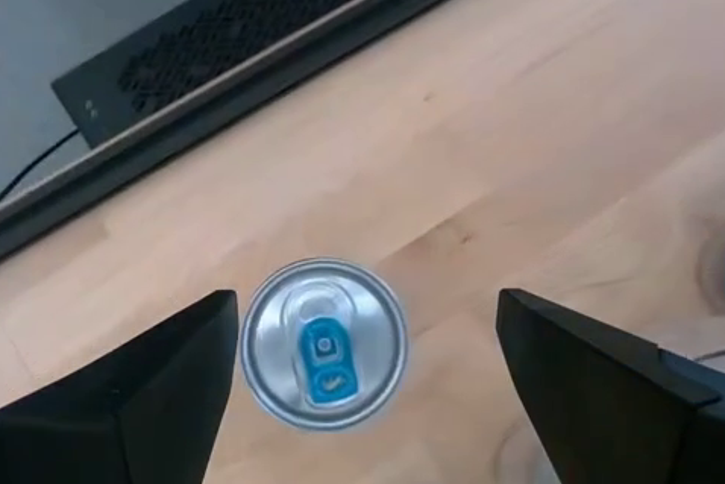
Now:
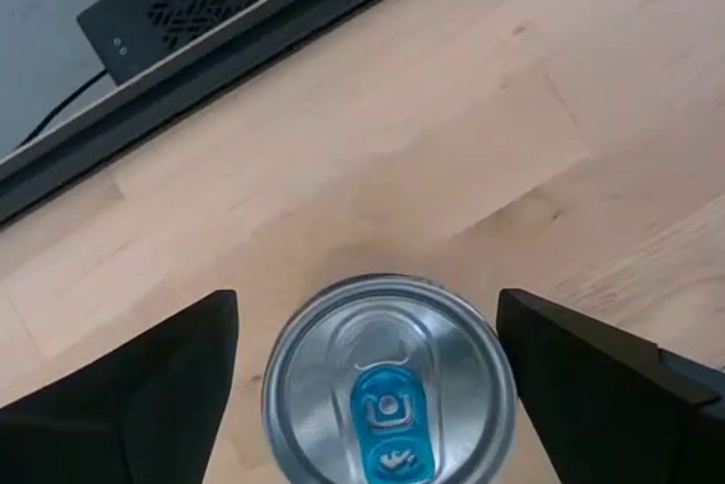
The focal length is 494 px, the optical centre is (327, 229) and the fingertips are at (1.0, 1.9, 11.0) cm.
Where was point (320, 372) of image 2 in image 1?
[277, 326]
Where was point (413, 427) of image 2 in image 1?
[342, 359]
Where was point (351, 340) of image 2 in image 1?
[297, 303]
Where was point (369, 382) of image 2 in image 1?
[311, 330]
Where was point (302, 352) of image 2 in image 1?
[264, 312]
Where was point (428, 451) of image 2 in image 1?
[353, 376]
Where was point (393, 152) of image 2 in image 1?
[335, 191]
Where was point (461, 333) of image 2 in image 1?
[373, 295]
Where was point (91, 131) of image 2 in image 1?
[81, 180]
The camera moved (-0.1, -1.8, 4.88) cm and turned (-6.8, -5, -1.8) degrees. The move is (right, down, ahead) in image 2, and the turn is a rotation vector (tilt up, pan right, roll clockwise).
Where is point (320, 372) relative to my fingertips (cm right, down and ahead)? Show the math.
In image 1: (277, 326)
Lens distortion: small
With the camera's turn undone = (277, 326) rotated by (6.8, 5, 1.8) degrees = (319, 265)
Shift in y = 265 - 372 = -107 px
Pixels from centre = 265 - 229 = 36 px
Depth = (focal length · move down - pixels from centre · move ahead) / shift = (494 · (-1.8) - 36 · 4.88) / (-107) = (-889.2 - 175.68) / (-107) = -1064.88 / (-107) = 10.0 cm
Right of the camera = (x - centre x) · depth / focal length = (320 - 327) · 10.0 / 494 = -0.1 cm
Down from the camera = (y - centre y) · depth / focal length = (372 - 229) · 10.0 / 494 = 2.9 cm
Offset = (right, down, depth) - fingertips = (-0.1, 2.9, 10.0) - (1.0, 1.9, 11.0) = (-1.1, 1.0, -1.0) cm
Between the fingers? yes
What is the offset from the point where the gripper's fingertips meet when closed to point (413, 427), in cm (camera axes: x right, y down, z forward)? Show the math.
In image 1: (342, 359)
Lens distortion: small
With the camera's turn undone = (342, 359) rotated by (6.8, 5, 1.8) degrees = (381, 300)
Shift in y = 300 - 427 = -127 px
Pixels from centre = 300 - 229 = 71 px
Depth = (focal length · move down - pixels from centre · move ahead) / shift = (494 · (-1.8) - 71 · 4.88) / (-127) = (-889.2 - 346.48) / (-127) = -1235.68 / (-127) = 9.7 cm
Right of the camera = (x - centre x) · depth / focal length = (413 - 327) · 9.7 / 494 = 1.7 cm
Down from the camera = (y - centre y) · depth / focal length = (427 - 229) · 9.7 / 494 = 3.9 cm
Offset = (right, down, depth) - fingertips = (1.7, 3.9, 9.7) - (1.0, 1.9, 11.0) = (0.7, 2.0, -1.3) cm
Between the fingers? maybe
